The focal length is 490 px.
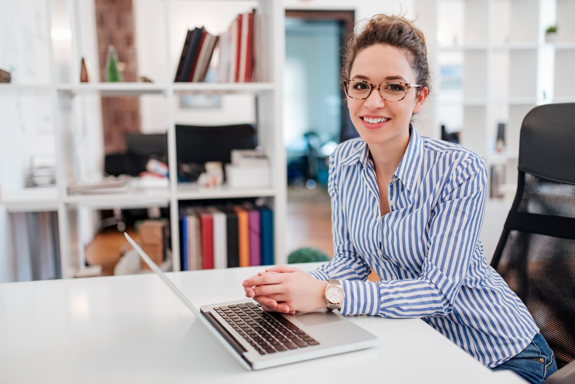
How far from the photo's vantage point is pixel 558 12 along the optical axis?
3861 millimetres

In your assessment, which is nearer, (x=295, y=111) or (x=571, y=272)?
(x=571, y=272)

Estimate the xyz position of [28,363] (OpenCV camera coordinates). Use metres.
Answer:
(-0.40, 0.26, 0.75)

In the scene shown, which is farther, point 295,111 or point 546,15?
point 295,111

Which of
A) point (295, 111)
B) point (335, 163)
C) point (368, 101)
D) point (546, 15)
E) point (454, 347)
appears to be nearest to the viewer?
point (454, 347)

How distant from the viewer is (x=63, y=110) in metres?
2.38

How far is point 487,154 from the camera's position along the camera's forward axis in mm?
3537

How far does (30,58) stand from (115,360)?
271cm

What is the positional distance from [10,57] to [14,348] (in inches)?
85.5

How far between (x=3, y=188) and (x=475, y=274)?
2.26m

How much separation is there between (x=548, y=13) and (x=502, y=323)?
5.80 m

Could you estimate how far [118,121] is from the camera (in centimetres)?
587

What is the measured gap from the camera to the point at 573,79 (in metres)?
3.77

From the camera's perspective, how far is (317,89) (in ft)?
33.4

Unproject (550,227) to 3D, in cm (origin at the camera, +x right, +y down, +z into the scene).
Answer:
(64, 9, 120)

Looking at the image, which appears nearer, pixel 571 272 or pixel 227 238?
pixel 571 272

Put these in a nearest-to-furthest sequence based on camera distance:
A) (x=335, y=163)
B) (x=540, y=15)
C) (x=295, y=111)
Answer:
(x=335, y=163)
(x=540, y=15)
(x=295, y=111)

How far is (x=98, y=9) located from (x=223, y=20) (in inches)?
64.0

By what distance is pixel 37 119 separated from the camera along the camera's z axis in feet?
10.4

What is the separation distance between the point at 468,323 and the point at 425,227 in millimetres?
231

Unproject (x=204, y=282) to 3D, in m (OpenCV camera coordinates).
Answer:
(-0.19, 0.21, 1.14)

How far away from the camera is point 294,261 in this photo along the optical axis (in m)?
2.49

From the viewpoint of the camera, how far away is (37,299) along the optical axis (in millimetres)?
1037
